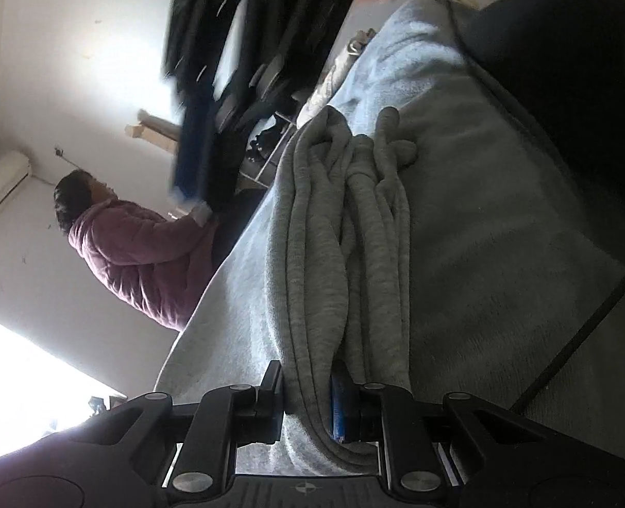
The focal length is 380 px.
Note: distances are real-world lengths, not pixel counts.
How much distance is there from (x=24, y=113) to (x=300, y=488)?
3272mm

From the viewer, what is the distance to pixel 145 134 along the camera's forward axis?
2237 millimetres

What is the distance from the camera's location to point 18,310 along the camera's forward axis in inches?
80.36

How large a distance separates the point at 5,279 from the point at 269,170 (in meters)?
2.008

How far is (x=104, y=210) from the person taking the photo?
46.90 inches

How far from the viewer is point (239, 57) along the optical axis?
10.7cm

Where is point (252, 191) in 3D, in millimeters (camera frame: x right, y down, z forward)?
(-214, -225, 1362)

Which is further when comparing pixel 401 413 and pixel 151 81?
pixel 151 81

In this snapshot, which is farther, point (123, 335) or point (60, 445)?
point (123, 335)

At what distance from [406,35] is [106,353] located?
2.512 m

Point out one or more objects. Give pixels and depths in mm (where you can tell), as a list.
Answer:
- black cable [589, 323]
- maroon jacket [135, 261]: 1166 mm
- pale grey bed cover [486, 230]
- grey sweatshirt-like garment [331, 230]

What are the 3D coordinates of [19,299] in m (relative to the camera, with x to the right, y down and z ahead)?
(-2.006, 0.271, 2.084)

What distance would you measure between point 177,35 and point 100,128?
2694 millimetres

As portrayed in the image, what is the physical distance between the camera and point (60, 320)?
2171 mm

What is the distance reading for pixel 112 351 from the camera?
226.1 cm

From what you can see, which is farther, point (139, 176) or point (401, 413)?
point (139, 176)

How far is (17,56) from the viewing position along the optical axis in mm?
1842

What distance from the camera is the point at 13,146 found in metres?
2.457
